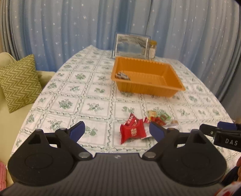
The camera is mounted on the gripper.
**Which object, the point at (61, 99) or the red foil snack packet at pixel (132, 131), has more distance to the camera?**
The point at (61, 99), it's more distant.

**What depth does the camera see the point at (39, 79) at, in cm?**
Roughly 80.2 centimetres.

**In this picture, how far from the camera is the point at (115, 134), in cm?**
Roughly 26.5 centimetres.

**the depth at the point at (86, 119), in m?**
Its depth is about 0.293 metres.

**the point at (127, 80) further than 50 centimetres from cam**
No

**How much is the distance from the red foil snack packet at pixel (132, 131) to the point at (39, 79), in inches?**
Approximately 36.7 inches.

